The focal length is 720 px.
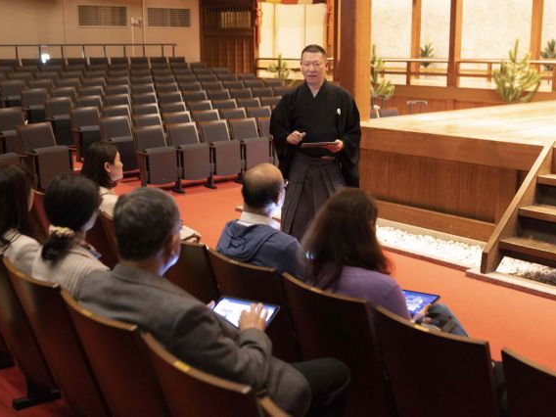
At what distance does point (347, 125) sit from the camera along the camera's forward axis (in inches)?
169

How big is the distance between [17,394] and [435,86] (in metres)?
10.4

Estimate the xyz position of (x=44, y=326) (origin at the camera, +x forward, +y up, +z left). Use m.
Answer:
(2.20, -0.36, 0.71)

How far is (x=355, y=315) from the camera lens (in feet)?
6.93

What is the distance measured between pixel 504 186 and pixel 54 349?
370 centimetres

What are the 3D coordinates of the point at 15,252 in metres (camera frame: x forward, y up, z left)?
(2.62, -0.16, 0.95)

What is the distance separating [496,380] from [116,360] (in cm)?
113

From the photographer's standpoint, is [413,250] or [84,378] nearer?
[84,378]

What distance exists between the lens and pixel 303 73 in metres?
4.12

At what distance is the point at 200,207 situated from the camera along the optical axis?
6.51 metres

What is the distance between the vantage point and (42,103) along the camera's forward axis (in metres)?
9.31

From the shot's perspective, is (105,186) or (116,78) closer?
(105,186)

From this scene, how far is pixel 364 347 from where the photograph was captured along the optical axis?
2165mm

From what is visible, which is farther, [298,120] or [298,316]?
[298,120]

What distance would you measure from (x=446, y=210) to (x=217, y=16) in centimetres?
1313

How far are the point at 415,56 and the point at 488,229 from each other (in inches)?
423

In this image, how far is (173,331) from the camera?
5.53 feet

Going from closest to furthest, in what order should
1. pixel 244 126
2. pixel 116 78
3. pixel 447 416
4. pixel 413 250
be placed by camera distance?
pixel 447 416 → pixel 413 250 → pixel 244 126 → pixel 116 78

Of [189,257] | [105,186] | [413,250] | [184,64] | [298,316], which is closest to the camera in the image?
[298,316]

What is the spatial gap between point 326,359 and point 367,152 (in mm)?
4000

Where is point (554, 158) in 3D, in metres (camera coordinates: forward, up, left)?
(4.76, 0.33, -1.82)

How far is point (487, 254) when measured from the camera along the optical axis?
4413mm

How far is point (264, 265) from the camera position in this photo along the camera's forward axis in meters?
2.72
